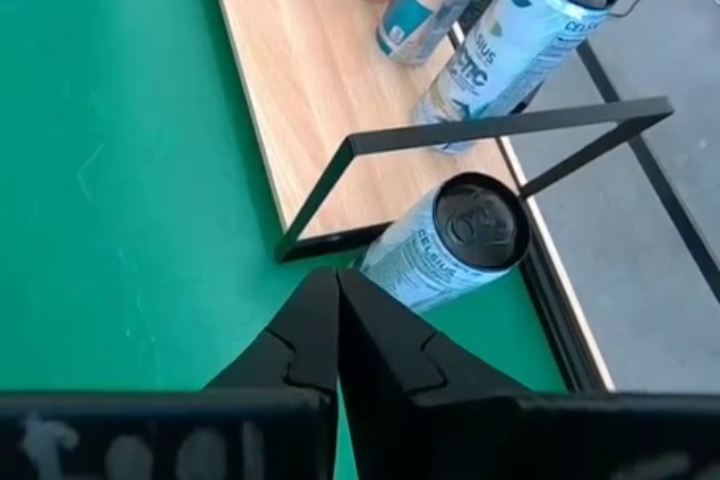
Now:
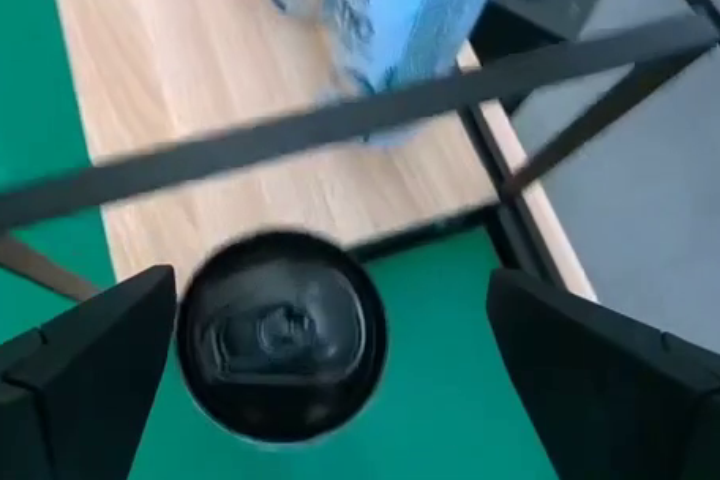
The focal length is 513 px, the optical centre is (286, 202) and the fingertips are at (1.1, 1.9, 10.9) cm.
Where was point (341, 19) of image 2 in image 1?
[462, 70]
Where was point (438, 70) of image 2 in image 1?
[511, 107]
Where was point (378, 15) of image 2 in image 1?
[493, 72]
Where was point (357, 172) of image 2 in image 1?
[435, 167]
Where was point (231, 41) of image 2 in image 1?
[351, 67]
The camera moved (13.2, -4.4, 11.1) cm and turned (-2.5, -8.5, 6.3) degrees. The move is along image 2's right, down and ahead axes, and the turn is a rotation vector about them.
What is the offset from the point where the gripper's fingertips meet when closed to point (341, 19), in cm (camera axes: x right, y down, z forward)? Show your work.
In image 1: (462, 70)
Lens distortion: small
With the camera's turn undone = (462, 70) rotated by (2.5, 8.5, -6.3) degrees = (537, 12)
Parallax in x = 537 - 341 = 196 px
Pixels from centre = 537 - 286 = 251 px
Depth = (focal length · move right - pixels from centre · move ahead) / parallax = (513 · 13.2 - 251 · 11.1) / 196 = (6771.6 - 2786.1) / 196 = 3985.5 / 196 = 20.3 cm
Right of the camera = (x - centre x) · depth / focal length = (341 - 286) · 20.3 / 513 = 2.2 cm
Down from the camera = (y - centre y) · depth / focal length = (19 - 202) · 20.3 / 513 = -7.2 cm
From the fingertips = (right, down, depth) - fingertips = (2.2, -7.2, 20.3) - (1.1, 1.9, 10.9) = (1.1, -9.1, 9.4) cm
Would the fingertips close on that exact spot? no
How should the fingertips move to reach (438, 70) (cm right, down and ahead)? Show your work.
In image 1: (511, 107)
Lens distortion: small
With the camera's turn undone = (511, 107) rotated by (2.5, 8.5, -6.3) degrees = (597, 44)
Parallax in x = 597 - 438 = 159 px
Pixels from centre = 597 - 286 = 311 px
Depth = (focal length · move right - pixels from centre · move ahead) / parallax = (513 · 13.2 - 311 · 11.1) / 159 = (6771.6 - 3452.1) / 159 = 3319.5 / 159 = 20.9 cm
Right of the camera = (x - centre x) · depth / focal length = (438 - 286) · 20.9 / 513 = 6.2 cm
Down from the camera = (y - centre y) · depth / focal length = (70 - 202) · 20.9 / 513 = -5.4 cm
From the fingertips = (right, down, depth) - fingertips = (6.2, -5.4, 20.9) - (1.1, 1.9, 10.9) = (5.1, -7.3, 10.0) cm
Would the fingertips close on that exact spot? no
